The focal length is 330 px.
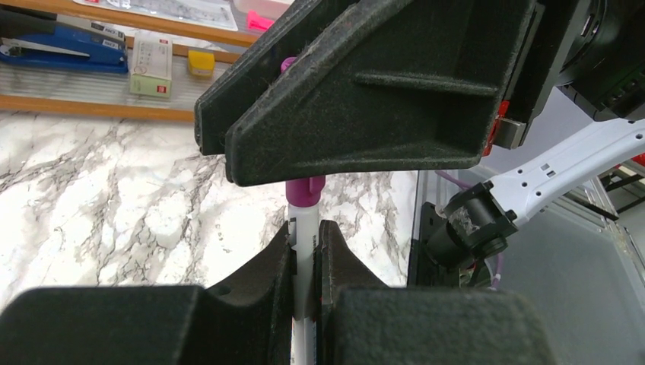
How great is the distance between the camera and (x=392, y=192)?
1.918ft

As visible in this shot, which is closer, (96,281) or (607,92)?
(607,92)

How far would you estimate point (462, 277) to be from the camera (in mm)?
515

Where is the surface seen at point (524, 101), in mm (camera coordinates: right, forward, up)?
(67, 111, 29)

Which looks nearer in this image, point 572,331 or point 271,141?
point 271,141

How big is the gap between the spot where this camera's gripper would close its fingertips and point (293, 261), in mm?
47

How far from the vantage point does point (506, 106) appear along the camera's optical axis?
0.111 metres

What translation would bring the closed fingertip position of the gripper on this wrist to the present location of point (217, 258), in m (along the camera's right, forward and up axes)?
(-0.124, 0.248, -0.068)

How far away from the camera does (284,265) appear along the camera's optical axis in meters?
0.093

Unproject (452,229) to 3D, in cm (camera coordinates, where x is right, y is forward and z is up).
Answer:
(18.5, 47.7, -6.2)

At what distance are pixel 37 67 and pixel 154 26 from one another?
222mm

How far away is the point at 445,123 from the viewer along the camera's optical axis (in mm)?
108

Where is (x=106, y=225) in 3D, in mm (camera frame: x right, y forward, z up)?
(-250, 372, -44)

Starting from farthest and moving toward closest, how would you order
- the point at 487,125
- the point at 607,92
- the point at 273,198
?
the point at 273,198
the point at 607,92
the point at 487,125

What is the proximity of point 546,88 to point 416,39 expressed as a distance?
51 millimetres

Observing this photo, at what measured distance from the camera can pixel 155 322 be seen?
0.032 meters

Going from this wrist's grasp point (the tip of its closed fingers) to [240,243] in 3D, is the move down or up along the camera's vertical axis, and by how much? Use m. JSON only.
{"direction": "down", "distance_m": 0.054}

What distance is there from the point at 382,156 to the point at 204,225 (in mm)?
368

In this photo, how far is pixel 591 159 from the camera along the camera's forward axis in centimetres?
36.8

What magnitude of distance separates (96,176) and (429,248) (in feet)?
1.534

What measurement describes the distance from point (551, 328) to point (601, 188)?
2.054 feet

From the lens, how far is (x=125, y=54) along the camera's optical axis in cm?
50.4

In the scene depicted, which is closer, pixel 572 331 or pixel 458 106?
pixel 458 106

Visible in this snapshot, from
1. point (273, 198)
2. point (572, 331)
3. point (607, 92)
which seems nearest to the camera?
point (607, 92)

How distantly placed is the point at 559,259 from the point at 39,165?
0.857 metres

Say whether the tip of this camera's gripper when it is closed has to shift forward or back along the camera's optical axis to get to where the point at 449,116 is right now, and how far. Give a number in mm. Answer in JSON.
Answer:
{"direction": "back", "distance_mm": 43}

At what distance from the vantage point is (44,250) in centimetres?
33.5
